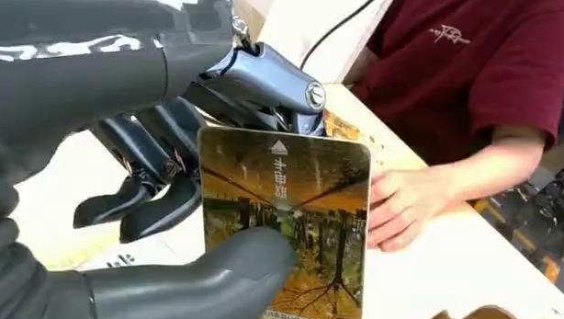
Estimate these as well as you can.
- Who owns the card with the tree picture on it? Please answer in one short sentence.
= I can't tell from the photo who owns it.
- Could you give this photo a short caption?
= Robot hand holding a picture card
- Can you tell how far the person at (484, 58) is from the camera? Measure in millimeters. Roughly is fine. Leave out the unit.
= 582
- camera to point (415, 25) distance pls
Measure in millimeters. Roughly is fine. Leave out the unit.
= 654
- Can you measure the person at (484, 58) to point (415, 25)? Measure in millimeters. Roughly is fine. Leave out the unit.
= 129
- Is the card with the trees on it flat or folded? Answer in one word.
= Flat
